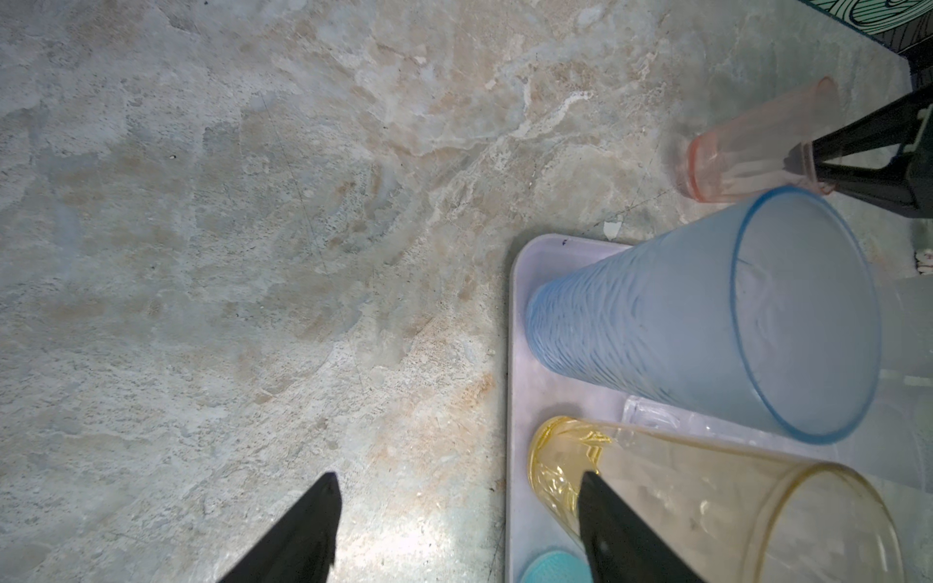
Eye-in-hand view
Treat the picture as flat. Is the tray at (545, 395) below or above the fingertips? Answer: Above.
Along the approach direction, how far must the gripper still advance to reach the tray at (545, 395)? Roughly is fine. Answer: 12 cm.
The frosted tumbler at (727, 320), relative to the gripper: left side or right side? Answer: Right.
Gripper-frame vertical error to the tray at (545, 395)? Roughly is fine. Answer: Down by 8 cm.
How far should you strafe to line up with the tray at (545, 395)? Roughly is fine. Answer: Right by 6 cm.
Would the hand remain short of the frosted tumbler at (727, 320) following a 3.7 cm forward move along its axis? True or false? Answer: False.
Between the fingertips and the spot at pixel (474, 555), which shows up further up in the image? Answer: The fingertips.
